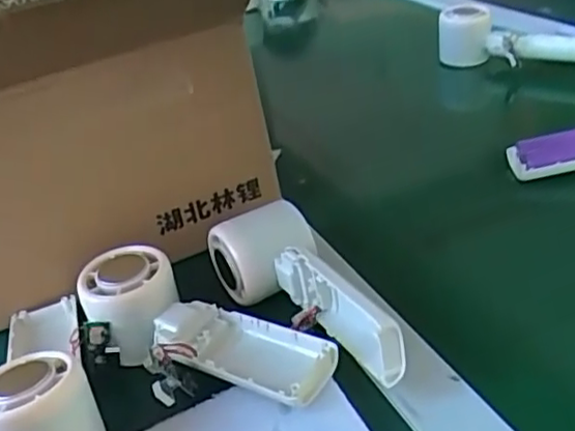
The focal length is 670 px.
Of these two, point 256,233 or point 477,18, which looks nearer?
point 256,233

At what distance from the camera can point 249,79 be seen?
46.3 cm

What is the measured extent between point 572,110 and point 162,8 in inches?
20.23

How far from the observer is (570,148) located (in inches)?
20.77

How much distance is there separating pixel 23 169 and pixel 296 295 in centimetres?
17.9

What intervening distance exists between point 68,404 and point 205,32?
235 millimetres

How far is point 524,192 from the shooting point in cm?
55.8

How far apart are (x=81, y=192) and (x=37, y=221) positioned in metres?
0.033

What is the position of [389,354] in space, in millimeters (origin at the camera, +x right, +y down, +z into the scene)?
(51, 71, 340)

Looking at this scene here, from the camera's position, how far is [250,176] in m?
0.490

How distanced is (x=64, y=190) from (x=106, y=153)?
0.117 ft

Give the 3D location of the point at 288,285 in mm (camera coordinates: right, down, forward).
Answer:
(1, 43, 409)

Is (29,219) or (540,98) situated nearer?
(29,219)

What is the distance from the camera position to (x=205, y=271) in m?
0.506

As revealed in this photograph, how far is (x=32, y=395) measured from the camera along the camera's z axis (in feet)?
1.031

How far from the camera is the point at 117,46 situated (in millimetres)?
386

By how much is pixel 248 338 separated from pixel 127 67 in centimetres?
17.5

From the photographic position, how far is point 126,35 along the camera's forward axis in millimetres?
376

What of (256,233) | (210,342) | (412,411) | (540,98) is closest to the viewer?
(412,411)

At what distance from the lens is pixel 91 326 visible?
38.8 cm

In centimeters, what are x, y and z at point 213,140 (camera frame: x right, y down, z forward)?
(-5.1, -5.2, 45.9)

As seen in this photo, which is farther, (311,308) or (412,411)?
(311,308)

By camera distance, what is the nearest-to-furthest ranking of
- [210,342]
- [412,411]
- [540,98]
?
[412,411] → [210,342] → [540,98]
